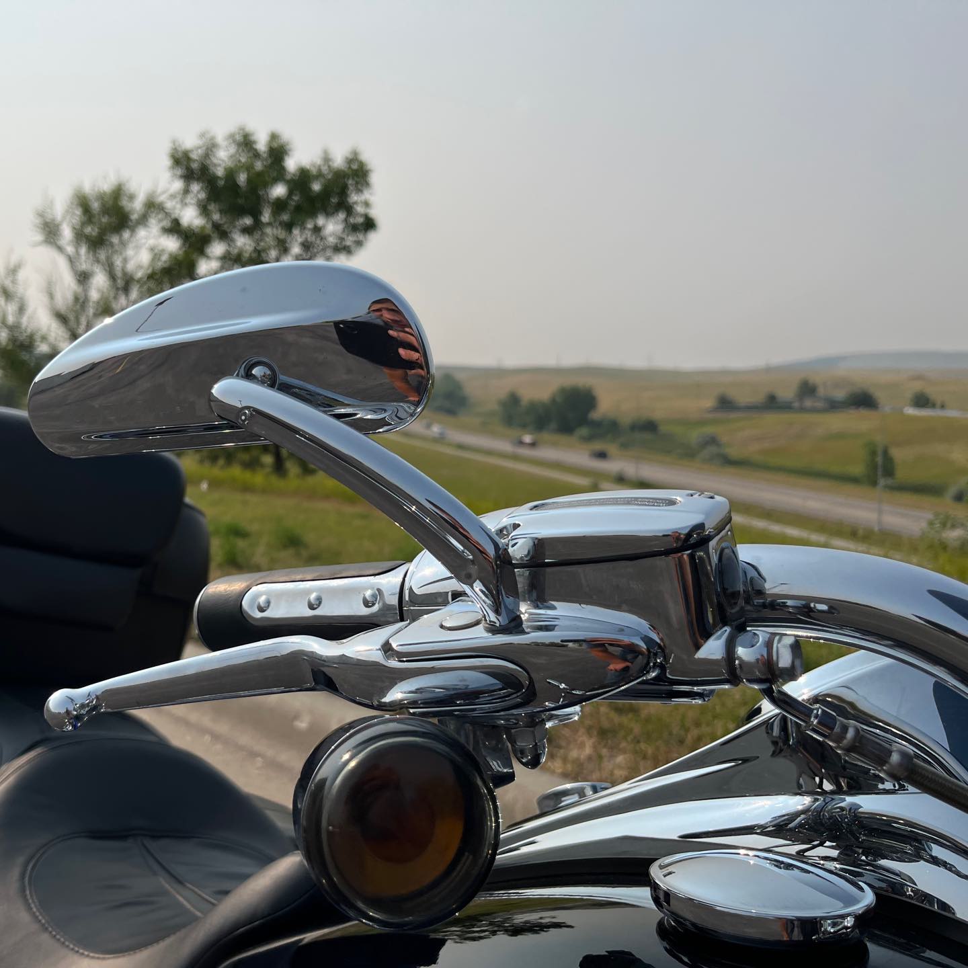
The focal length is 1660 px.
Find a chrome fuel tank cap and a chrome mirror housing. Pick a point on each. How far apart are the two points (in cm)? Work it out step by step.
Chrome fuel tank cap: at (758, 897), depth ≈ 64.8 cm
Chrome mirror housing: at (245, 339), depth ≈ 67.0 cm
Gap across the image ≈ 29.8 cm
Depth gap = 67.0 - 64.8 = 2.2 cm
Distance = sqrt(gap across the image^2 + depth gap^2) = sqrt(29.8^2 + 2.2^2) = 29.9 cm
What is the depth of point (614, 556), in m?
0.637
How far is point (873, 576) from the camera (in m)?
0.668
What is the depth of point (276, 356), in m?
0.673
